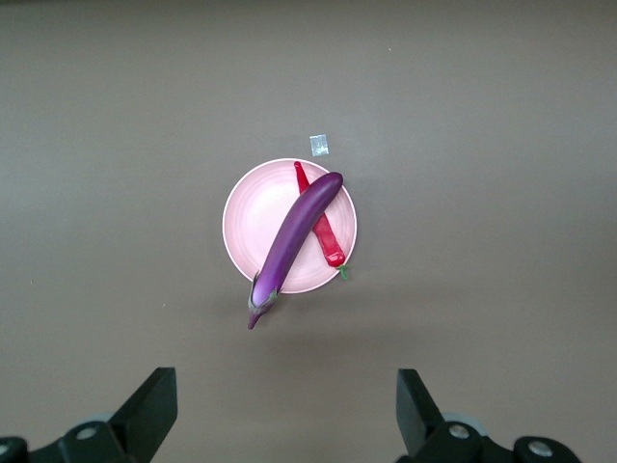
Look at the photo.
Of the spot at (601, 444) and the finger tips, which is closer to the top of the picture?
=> the finger tips
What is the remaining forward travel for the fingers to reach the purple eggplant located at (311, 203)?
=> ~35.9 cm
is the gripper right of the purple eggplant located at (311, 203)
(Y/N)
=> N
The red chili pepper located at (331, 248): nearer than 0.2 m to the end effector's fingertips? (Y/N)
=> N
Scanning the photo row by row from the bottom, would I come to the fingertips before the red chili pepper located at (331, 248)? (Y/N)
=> Y
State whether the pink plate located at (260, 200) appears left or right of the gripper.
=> left
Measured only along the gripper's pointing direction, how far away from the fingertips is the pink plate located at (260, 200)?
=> ~41.0 cm
